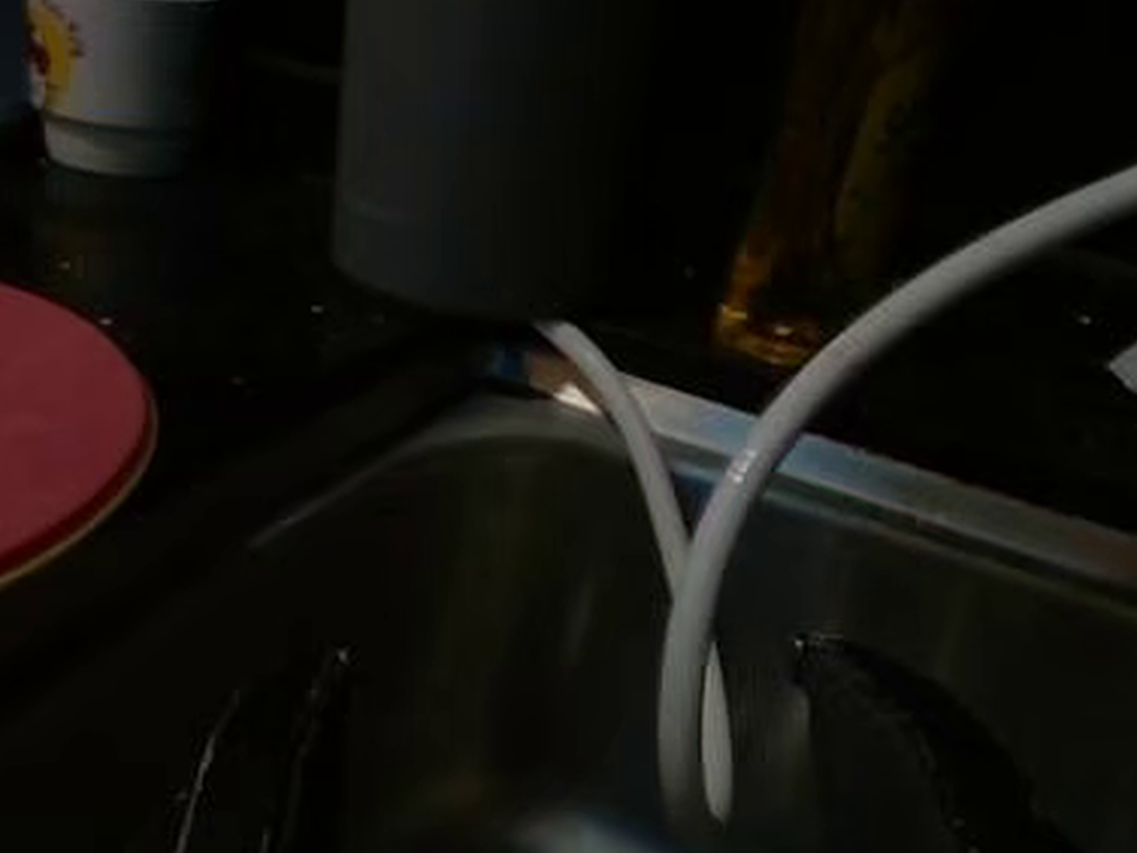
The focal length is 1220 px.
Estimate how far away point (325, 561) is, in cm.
39.6
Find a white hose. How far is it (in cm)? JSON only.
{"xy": [606, 382], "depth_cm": 46.6}
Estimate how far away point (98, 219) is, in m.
0.512
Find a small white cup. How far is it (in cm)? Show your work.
Location: (122, 43)
Endpoints: (29, 62), (203, 84)
Size in pixels = sqrt((203 - 29)^2 + (84 - 62)^2) = 175 px
True size ≈ 7.7 cm
Depth = focal length * true size / size in pixels = 1220 * 7.7 / 175 = 53.7 cm
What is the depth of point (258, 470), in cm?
37.2
